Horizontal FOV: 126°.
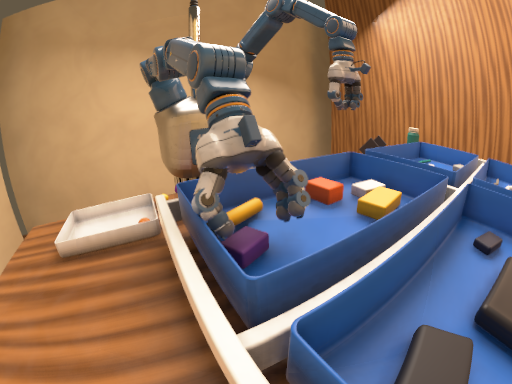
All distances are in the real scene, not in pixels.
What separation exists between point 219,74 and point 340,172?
40.0 centimetres

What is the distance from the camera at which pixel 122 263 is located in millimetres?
325

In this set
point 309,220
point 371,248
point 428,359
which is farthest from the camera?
point 309,220

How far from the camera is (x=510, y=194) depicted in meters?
0.257

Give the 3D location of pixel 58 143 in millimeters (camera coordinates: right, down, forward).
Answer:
(-1707, -419, 1466)

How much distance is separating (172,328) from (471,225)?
1.649 ft

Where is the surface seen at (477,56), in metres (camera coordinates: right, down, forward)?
(1.501, -0.918, 0.856)

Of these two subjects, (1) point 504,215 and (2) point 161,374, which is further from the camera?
(1) point 504,215

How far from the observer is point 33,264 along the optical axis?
0.289m

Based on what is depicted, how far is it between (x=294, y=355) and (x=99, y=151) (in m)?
2.149

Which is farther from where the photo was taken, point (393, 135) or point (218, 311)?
point (393, 135)

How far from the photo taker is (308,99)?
8.519ft

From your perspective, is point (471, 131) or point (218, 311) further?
point (471, 131)

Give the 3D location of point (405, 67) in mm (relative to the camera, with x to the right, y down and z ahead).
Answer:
(1202, -1001, 1409)

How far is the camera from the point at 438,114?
1291mm

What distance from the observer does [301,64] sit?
7.903 ft

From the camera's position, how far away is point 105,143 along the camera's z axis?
1.698 metres

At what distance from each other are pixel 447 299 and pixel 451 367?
0.107 metres

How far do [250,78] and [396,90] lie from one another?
4.620 feet

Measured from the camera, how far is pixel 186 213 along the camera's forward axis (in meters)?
0.326

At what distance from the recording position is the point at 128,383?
14.2 centimetres

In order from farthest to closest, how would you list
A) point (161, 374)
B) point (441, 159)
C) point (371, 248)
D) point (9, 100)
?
point (9, 100) → point (441, 159) → point (371, 248) → point (161, 374)

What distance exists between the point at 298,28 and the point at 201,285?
293.4cm
